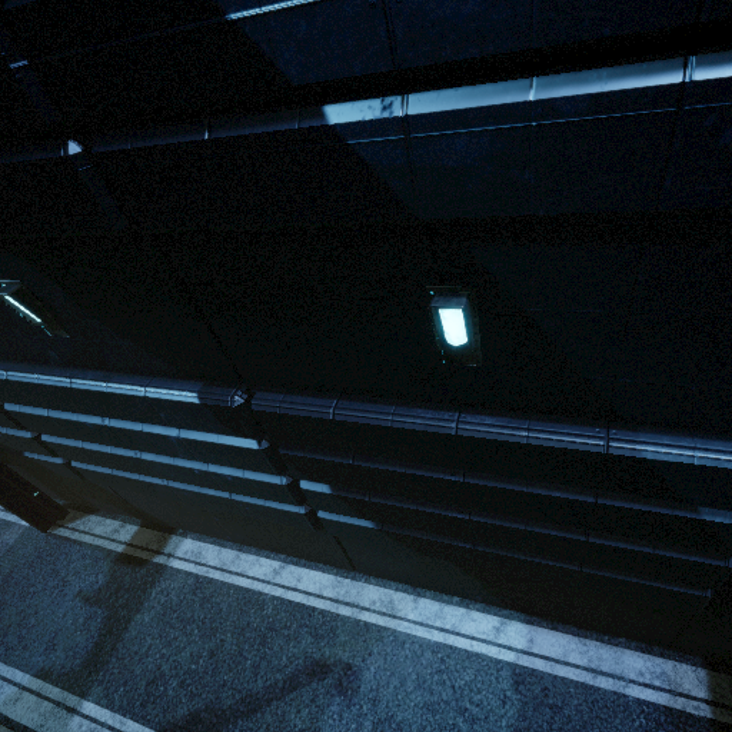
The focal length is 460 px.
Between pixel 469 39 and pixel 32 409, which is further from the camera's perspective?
pixel 32 409

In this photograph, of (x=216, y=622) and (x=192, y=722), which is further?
(x=216, y=622)

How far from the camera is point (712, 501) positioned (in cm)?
429

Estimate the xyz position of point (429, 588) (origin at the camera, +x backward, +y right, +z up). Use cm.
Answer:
(-923, 132, -459)

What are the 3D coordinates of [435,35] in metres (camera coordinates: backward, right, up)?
(-2.49, 0.38, 1.78)

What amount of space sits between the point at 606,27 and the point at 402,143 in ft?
4.01

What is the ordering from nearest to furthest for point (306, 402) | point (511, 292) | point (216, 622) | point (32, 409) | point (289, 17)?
point (289, 17) → point (511, 292) → point (306, 402) → point (32, 409) → point (216, 622)

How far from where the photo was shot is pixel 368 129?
297cm

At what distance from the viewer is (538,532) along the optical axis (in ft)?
19.1

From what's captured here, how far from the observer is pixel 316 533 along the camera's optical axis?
9066mm

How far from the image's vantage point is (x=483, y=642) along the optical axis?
332 inches

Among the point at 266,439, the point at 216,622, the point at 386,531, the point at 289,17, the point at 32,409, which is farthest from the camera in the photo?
the point at 216,622

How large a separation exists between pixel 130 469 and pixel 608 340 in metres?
8.85

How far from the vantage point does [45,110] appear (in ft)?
12.4

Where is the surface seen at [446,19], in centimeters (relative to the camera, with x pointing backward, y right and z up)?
(-242, 43, 181)

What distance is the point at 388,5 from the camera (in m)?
2.47

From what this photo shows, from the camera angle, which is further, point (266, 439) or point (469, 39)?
point (266, 439)

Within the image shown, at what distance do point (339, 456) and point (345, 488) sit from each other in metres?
0.94

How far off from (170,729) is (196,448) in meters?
5.82

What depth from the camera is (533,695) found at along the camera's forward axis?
7.67 meters

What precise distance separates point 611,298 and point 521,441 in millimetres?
1816

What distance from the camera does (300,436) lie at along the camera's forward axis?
6070mm

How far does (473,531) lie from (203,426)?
4173 mm
